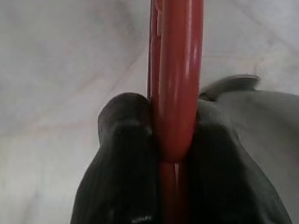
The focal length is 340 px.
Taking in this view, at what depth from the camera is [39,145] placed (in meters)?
0.632

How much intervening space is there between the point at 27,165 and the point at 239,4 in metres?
0.500

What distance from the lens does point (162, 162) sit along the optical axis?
0.237ft

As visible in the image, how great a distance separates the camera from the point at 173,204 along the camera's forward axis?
2.71 inches

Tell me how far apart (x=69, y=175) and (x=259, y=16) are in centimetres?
46.6

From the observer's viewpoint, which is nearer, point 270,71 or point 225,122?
point 225,122

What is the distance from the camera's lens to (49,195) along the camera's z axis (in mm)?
650

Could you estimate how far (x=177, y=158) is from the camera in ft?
0.235

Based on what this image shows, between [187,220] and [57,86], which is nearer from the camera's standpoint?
[187,220]

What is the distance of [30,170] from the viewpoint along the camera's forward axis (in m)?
0.640

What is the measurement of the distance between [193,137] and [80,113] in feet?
1.866

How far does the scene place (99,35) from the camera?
600mm

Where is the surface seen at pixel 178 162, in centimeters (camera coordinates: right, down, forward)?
(0.6, 1.0, 7.2)

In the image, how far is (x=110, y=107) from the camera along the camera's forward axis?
0.258ft

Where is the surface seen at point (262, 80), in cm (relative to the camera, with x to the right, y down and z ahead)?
(20.9, -6.0, 62.6)

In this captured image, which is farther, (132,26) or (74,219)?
(132,26)

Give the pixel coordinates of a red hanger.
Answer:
(178, 28)

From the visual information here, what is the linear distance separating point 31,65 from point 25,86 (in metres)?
0.042
